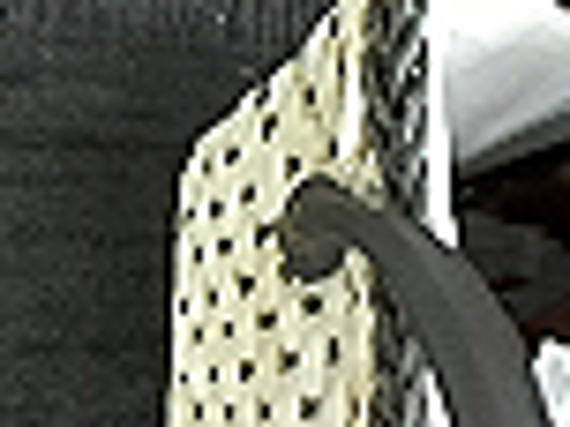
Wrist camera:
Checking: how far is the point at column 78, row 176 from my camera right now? 42.0 cm.
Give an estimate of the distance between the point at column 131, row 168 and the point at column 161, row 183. 2.0 cm.
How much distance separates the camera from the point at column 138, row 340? 42.4 cm.
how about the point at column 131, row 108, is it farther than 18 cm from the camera Yes.
